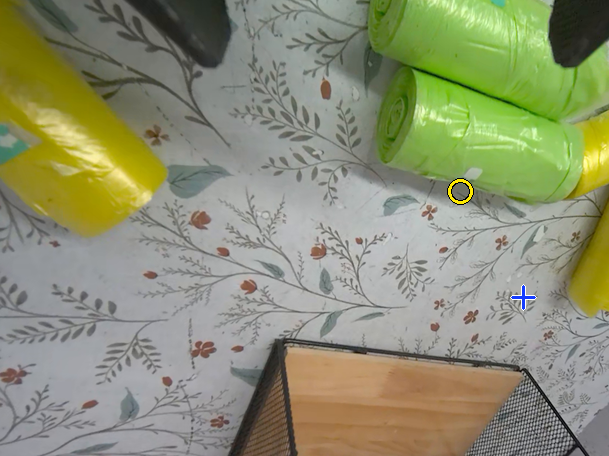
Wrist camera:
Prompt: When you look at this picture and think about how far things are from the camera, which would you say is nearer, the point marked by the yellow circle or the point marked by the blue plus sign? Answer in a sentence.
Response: The point marked by the yellow circle is nearer the lens.

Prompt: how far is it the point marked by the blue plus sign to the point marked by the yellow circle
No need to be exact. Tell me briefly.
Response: Somewhere around 15 cm.

